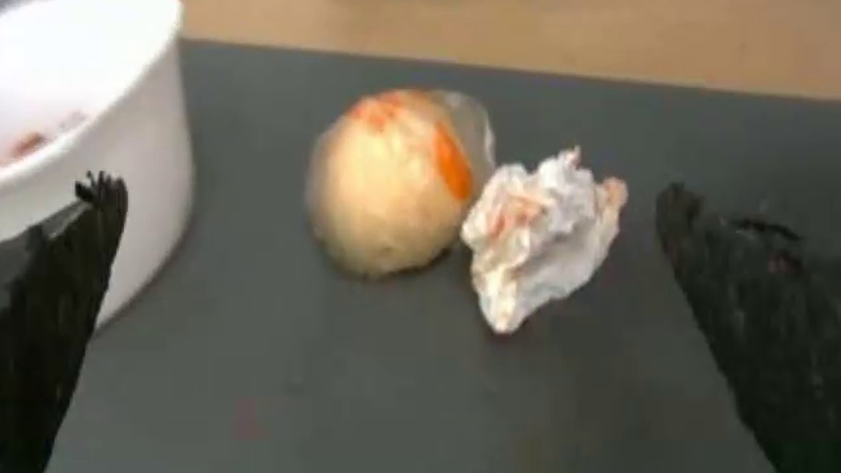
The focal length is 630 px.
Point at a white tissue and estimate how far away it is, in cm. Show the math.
Pixel: (541, 229)
Opposite edges: (480, 199), (590, 278)
Span in the image = √((590 − 480)² + (278 − 199)²) = 135 px
Physical span ≈ 5.8 cm
Distance from the camera = focal length × physical span ÷ span in the image = 630 × 5.8 ÷ 135 = 27.1 cm
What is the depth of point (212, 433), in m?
0.28
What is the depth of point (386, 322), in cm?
30.8
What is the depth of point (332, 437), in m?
0.27
